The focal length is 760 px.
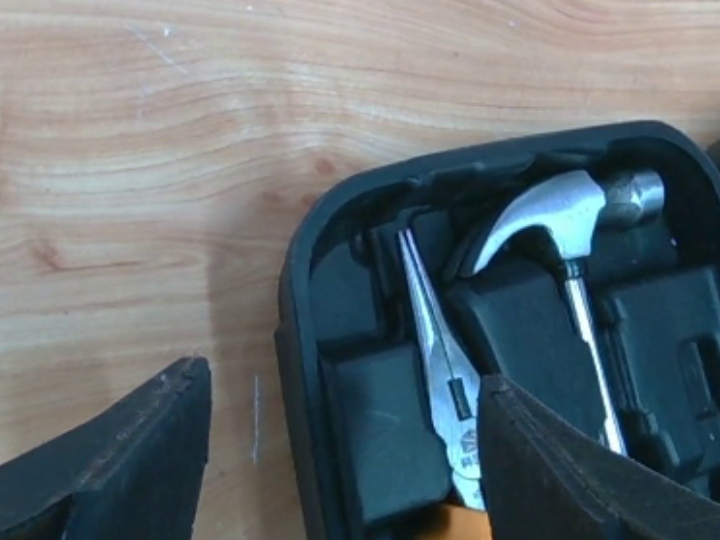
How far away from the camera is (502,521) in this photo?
120 mm

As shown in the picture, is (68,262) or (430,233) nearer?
(68,262)

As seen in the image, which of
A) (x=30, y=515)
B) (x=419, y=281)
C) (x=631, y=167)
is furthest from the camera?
(x=631, y=167)

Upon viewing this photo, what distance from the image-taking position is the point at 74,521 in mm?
75

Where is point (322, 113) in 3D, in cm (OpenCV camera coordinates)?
(-1.1, -4.5, 21.8)

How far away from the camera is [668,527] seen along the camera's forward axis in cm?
7.4

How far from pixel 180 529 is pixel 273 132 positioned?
0.120 m

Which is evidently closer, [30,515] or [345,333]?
[30,515]

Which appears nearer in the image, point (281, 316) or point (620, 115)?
point (281, 316)

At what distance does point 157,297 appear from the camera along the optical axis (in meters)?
0.192

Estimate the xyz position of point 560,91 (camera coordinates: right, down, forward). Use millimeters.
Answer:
(66, -59, 252)

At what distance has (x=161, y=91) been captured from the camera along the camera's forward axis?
201 millimetres

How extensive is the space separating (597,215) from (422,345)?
2.66 inches

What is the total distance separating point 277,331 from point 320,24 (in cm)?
9.4

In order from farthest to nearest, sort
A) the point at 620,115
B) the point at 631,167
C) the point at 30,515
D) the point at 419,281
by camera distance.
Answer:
the point at 620,115 > the point at 631,167 > the point at 419,281 > the point at 30,515

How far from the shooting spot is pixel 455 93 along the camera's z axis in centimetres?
23.7

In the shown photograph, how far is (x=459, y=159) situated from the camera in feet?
0.630

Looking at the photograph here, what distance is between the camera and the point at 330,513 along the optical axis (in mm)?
168

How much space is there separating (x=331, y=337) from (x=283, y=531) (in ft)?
0.170

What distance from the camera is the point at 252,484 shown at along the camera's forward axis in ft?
0.632

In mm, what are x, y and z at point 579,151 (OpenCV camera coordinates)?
(60, -32, 210)

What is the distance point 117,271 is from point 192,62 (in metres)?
0.061

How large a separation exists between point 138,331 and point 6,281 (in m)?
0.033
